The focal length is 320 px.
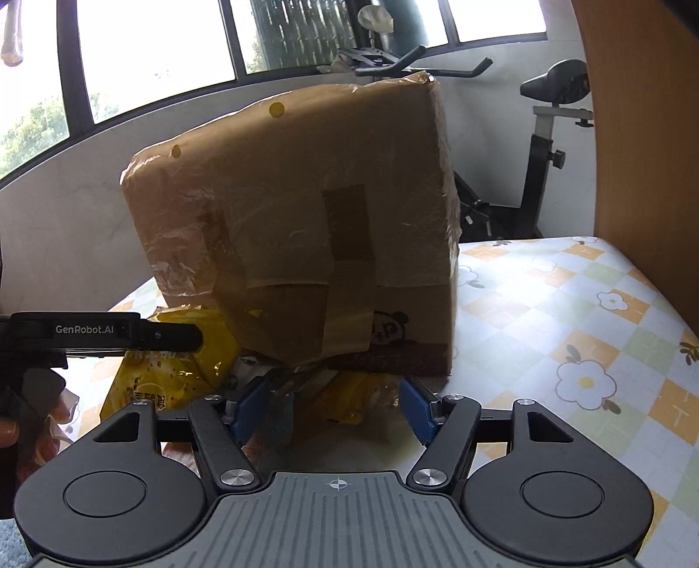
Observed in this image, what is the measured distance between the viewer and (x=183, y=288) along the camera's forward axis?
0.302 meters

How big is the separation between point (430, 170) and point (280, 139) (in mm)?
96

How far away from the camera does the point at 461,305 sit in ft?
1.126

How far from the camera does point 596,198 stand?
41.9cm

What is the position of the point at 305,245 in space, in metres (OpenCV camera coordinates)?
(-0.022, -0.042, 0.228)

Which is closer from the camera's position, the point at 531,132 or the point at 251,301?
the point at 251,301

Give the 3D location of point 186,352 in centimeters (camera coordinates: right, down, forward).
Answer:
(-10.8, 3.5, 21.8)

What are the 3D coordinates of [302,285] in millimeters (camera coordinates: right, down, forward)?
(-25, -15, 246)

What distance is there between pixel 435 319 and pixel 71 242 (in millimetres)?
1296

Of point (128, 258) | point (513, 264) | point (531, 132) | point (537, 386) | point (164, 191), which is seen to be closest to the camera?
point (537, 386)

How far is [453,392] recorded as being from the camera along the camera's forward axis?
0.242m

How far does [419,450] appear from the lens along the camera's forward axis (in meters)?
0.204

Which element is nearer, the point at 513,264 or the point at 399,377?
the point at 399,377

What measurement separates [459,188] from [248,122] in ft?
3.328

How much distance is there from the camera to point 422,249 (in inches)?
8.07

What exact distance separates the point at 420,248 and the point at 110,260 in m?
1.247

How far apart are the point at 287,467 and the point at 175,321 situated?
5.37 inches

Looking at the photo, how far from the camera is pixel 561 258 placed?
381 mm

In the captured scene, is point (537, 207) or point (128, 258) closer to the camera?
point (537, 207)

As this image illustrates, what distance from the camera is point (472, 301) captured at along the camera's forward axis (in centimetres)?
34.4

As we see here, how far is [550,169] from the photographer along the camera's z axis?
92.2 centimetres

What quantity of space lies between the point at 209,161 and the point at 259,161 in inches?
1.73

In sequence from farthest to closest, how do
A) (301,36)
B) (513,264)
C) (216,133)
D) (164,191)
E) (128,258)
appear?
(301,36), (128,258), (513,264), (164,191), (216,133)
